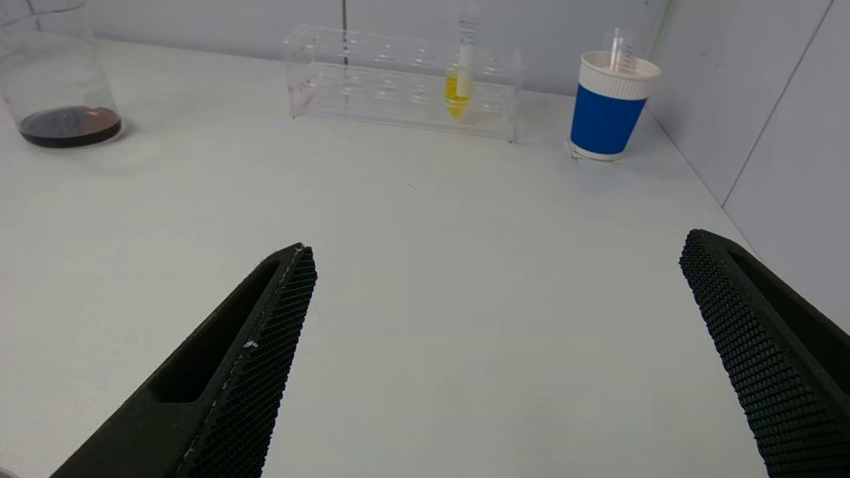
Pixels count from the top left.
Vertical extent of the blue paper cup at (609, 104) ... 88 mm
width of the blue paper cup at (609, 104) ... 63 mm
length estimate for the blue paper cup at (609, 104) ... 89 mm
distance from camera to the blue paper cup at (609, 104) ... 465 mm
